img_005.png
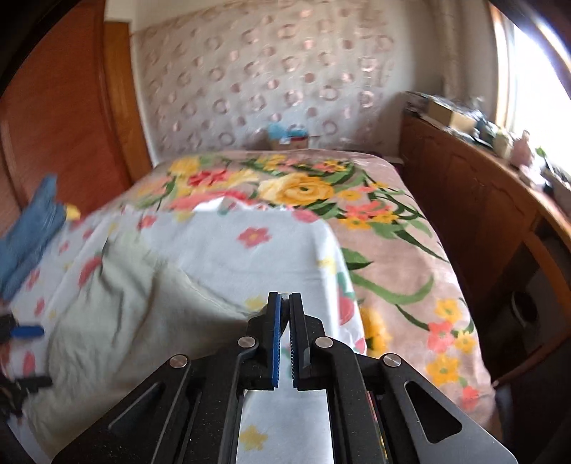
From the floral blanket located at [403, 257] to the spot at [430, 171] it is 127 cm.
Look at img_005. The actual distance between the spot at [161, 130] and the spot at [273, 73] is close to 125 cm.
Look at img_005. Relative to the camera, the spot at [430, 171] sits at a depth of 140 cm.
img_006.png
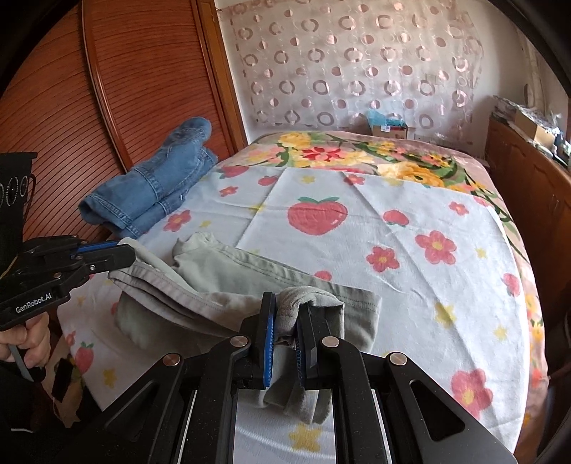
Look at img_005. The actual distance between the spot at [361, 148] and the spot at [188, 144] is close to 174 cm.
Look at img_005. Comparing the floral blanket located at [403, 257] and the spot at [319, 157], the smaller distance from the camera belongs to the floral blanket located at [403, 257].
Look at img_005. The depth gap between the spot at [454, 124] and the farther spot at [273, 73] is 43 cm.
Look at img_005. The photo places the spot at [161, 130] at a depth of 185 cm.
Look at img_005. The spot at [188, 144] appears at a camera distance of 199 cm.
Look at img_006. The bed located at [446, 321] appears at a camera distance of 16 cm.
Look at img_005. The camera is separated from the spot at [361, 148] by 197 cm.
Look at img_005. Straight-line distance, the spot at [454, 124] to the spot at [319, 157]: 111 cm.
